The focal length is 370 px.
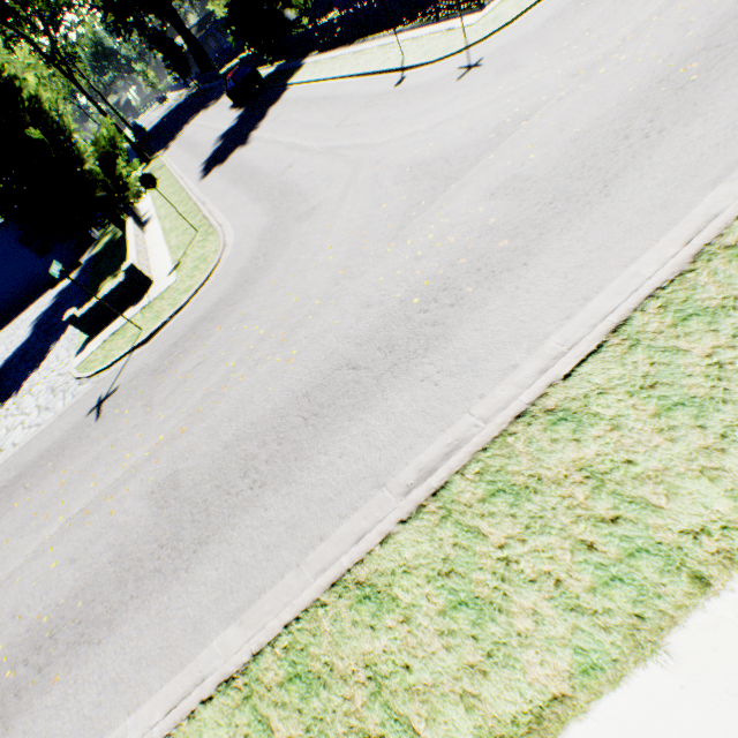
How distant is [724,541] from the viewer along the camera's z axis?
2.75 metres

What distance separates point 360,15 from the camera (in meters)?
18.7

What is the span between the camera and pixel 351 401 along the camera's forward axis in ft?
17.9

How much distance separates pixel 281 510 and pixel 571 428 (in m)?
3.66

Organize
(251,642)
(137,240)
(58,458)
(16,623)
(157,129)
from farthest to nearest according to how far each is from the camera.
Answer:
(157,129), (137,240), (58,458), (16,623), (251,642)

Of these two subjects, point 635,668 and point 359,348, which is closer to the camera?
point 635,668

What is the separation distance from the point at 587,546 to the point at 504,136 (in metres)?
7.78

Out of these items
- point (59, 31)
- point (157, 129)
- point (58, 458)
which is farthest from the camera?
point (157, 129)

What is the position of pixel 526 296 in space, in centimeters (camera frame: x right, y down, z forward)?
(215, -98, 504)

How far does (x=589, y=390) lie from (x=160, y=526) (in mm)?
6359

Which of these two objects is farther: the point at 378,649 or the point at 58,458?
the point at 58,458

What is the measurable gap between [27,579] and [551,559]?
8.79m

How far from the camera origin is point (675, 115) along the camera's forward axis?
18.5 ft

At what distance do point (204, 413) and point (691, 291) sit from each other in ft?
24.4

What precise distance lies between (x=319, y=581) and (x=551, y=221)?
19.2 ft

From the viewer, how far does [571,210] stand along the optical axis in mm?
5551

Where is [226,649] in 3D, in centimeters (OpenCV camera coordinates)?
(-162, 320, 420)

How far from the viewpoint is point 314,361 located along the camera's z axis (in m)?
6.37

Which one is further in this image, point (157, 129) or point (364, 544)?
point (157, 129)

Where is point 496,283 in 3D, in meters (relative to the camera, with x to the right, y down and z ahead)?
(1.87, -1.26, 5.43)

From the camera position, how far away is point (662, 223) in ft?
15.4

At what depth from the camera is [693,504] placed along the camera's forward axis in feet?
9.66

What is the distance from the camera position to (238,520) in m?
5.18
